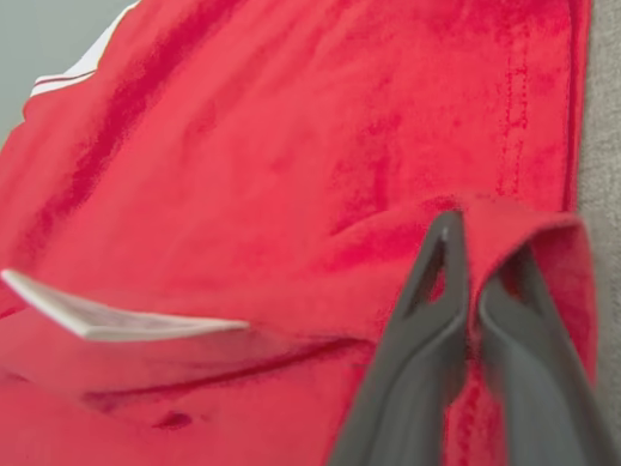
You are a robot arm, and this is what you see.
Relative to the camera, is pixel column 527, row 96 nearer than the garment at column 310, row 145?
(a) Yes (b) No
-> (a) Yes
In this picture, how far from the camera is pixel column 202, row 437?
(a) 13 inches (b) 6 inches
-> (b) 6 inches
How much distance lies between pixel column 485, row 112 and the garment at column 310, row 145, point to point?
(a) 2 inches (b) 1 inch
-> (a) 2 inches
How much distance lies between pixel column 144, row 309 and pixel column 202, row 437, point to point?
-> 2 inches.
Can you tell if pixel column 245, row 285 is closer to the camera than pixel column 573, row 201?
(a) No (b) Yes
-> (a) No
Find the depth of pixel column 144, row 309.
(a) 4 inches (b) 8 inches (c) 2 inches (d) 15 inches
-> (b) 8 inches
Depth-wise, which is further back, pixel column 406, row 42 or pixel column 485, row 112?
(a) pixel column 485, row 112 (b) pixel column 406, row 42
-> (b) pixel column 406, row 42
